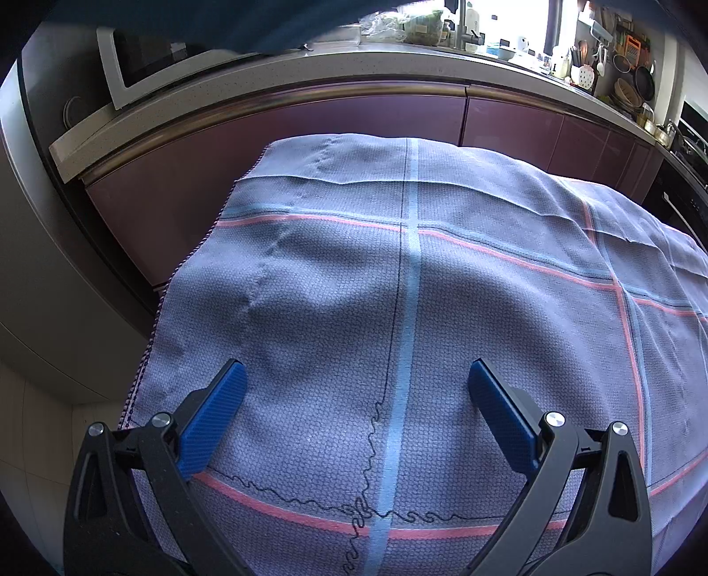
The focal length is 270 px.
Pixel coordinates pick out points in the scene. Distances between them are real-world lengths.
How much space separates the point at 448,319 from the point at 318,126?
371 mm

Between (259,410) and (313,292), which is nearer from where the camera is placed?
(259,410)

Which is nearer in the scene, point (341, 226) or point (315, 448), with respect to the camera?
point (315, 448)

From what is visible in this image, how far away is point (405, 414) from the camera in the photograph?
0.323 ft

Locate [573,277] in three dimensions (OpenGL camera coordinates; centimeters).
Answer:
(14.2, 0.6, -13.7)

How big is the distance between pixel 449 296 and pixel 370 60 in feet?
1.242

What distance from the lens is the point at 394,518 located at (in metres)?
0.070

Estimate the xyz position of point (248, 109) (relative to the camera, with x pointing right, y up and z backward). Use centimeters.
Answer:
(-15.6, 25.3, -30.8)

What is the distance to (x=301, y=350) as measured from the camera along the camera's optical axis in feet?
0.366

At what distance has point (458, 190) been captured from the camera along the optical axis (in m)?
0.172

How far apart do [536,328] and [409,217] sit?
95 mm

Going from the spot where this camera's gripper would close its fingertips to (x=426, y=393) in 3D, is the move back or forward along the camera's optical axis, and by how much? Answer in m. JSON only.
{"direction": "back", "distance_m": 0.027}

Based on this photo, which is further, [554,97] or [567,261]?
[554,97]

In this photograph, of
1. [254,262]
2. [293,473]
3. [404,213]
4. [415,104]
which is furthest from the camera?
[415,104]

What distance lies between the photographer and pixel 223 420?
0.083m

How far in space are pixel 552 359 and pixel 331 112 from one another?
1.349ft

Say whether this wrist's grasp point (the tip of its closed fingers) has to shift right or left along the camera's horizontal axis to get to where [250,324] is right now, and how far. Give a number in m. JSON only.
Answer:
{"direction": "left", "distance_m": 0.049}

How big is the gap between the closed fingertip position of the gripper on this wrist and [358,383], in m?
0.025

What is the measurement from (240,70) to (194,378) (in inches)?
15.05

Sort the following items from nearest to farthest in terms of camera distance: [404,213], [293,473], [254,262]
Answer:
[293,473], [254,262], [404,213]

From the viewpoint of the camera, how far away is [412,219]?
15.4cm

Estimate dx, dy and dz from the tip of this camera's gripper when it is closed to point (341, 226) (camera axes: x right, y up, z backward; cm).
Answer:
(-0.8, 6.7, -1.7)

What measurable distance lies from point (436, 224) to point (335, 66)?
1.054ft

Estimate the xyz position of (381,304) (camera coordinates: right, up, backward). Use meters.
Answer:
(0.011, -0.008, -0.120)

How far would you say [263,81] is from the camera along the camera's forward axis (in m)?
0.283

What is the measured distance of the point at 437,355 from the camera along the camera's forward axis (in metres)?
0.112

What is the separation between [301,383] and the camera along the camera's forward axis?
10.5 centimetres
